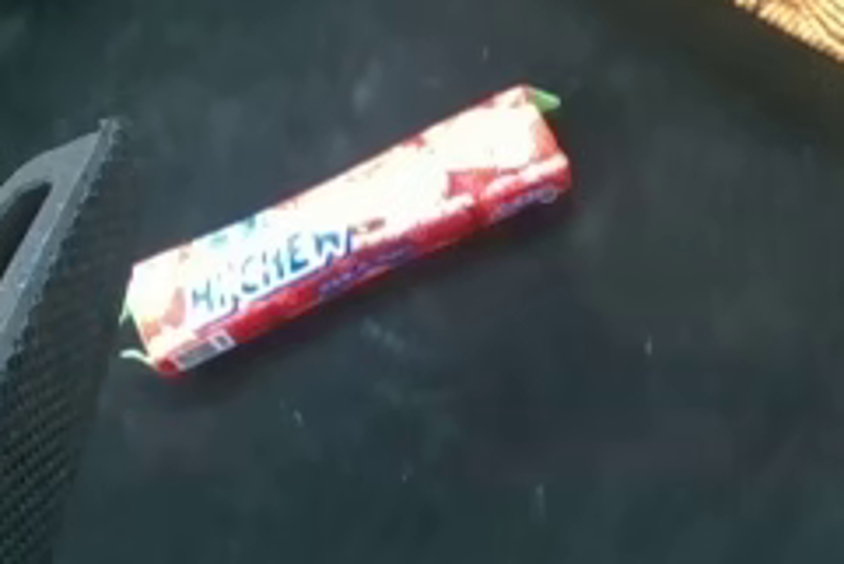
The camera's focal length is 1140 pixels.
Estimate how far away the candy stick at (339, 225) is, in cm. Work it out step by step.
Physical size ≈ 3.0 cm
Opposite edges: (320, 184), (367, 282)
Size in pixels = √((367 - 320)² + (282 - 184)²) = 109 px
Distance from the camera = focal length · physical size / size in pixels = 1140 · 3.0 / 109 = 31.4 cm
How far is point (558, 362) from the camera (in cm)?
31.4
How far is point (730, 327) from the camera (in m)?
0.314
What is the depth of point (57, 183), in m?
0.113
